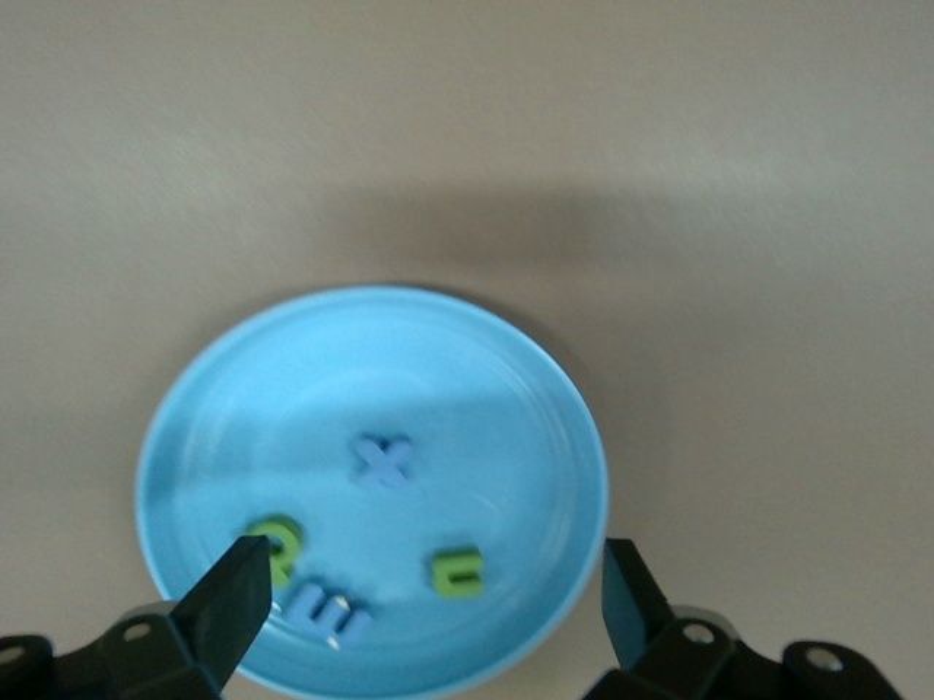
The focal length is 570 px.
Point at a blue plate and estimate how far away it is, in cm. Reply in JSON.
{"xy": [387, 419], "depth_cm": 25.6}
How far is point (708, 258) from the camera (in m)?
0.261
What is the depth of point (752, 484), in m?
0.295
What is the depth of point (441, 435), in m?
0.261
